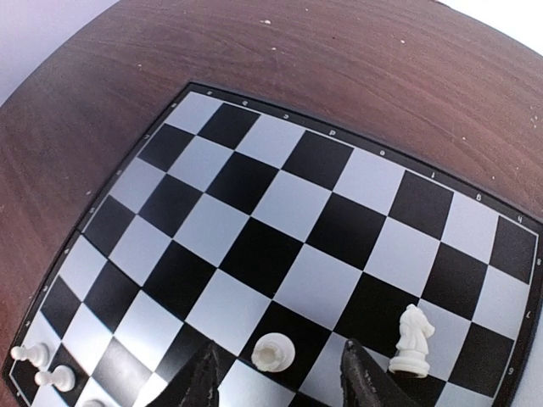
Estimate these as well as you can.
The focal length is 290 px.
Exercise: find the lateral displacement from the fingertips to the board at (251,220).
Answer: 1.4 cm to the left
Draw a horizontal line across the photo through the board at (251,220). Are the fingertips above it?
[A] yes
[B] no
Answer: [B] no
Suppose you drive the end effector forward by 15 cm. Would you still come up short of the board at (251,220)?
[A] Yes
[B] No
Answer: [B] No
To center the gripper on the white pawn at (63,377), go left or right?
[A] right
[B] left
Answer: [B] left
